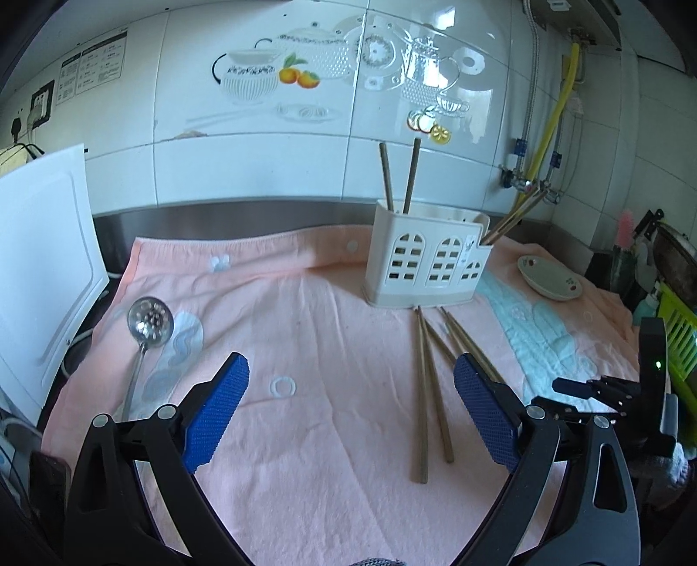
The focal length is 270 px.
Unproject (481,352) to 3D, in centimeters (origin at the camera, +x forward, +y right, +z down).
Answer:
(32.0, 17.3, 9.5)

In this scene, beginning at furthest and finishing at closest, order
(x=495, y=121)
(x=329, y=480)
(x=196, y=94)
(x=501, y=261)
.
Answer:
(x=501, y=261), (x=495, y=121), (x=196, y=94), (x=329, y=480)

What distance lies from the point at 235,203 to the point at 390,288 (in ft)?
0.895

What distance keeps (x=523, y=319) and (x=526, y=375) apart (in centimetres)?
14.3

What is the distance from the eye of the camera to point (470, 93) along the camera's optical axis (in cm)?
39.1

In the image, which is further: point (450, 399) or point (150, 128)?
point (150, 128)

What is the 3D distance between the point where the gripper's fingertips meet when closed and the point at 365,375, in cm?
16.4

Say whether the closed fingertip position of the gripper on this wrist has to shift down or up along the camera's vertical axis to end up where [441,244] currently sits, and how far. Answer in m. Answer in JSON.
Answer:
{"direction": "up", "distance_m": 0.085}

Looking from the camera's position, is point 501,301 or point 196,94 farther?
point 501,301

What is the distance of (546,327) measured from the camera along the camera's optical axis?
0.387 meters

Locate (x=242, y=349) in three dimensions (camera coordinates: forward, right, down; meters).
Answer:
(0.281, -0.123, 0.077)

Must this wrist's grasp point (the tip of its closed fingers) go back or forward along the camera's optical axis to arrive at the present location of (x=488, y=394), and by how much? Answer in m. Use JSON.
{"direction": "back", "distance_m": 0.050}

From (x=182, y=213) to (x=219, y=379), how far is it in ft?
1.261

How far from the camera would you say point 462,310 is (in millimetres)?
408

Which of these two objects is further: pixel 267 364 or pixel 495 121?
pixel 495 121

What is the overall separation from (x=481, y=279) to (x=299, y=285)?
360 millimetres

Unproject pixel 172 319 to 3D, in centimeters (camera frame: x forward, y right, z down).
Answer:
(27.1, -21.6, 4.6)

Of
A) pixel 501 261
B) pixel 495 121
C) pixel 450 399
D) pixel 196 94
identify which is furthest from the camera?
pixel 501 261

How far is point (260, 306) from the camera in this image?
35.0 centimetres

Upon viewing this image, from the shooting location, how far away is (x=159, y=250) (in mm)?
357

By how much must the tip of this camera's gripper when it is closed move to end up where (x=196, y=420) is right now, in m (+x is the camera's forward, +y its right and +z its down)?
(-0.065, -0.048, 0.009)

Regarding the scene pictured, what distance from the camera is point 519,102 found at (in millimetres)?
416

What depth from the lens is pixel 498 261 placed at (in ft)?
1.860

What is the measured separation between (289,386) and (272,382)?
1.9 centimetres

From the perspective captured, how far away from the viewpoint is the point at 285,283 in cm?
40.4

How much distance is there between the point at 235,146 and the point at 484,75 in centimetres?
49.5

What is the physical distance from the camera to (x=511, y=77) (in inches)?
14.89
